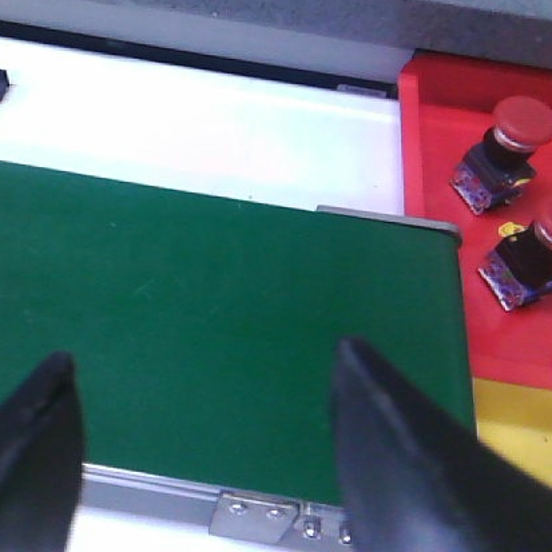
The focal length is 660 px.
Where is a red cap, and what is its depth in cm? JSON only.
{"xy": [527, 123], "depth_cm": 39.1}
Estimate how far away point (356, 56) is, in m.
0.494
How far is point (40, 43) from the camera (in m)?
0.522
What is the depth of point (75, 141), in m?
0.466
